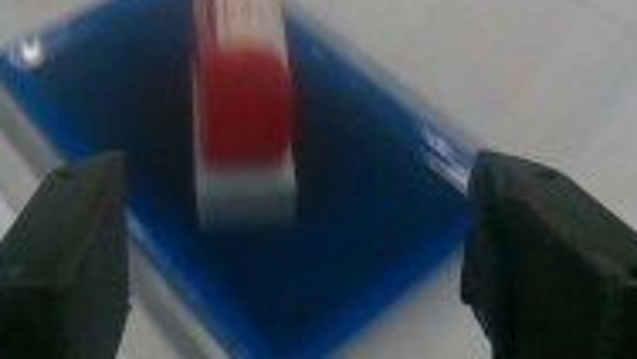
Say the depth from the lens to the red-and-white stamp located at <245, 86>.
Roughly 162 millimetres.
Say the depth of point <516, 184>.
Roughly 96 millimetres.
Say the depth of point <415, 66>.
Roughly 242 millimetres.
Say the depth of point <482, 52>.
Roughly 246 millimetres.
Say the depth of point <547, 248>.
Roughly 87 millimetres.
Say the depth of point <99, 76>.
Roughly 208 millimetres.
